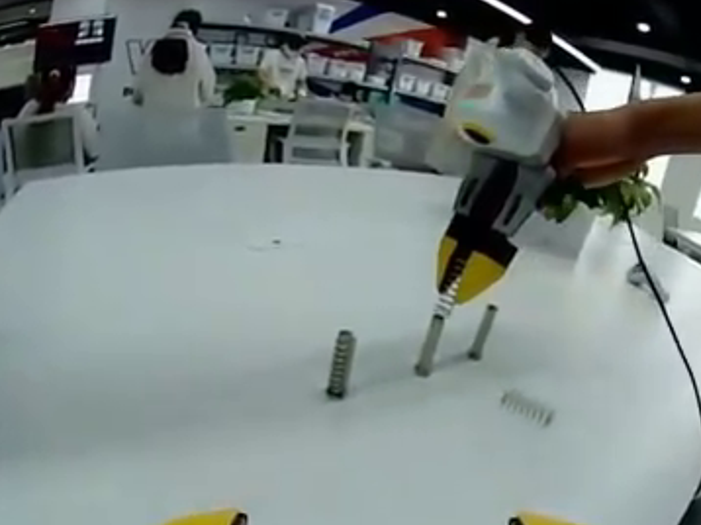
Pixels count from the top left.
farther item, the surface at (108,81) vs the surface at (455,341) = the surface at (108,81)
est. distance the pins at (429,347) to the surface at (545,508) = 6.7 inches
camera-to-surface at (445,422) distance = 12.2 inches
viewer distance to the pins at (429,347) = 14.0 inches
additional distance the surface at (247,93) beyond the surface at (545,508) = 125.5 inches
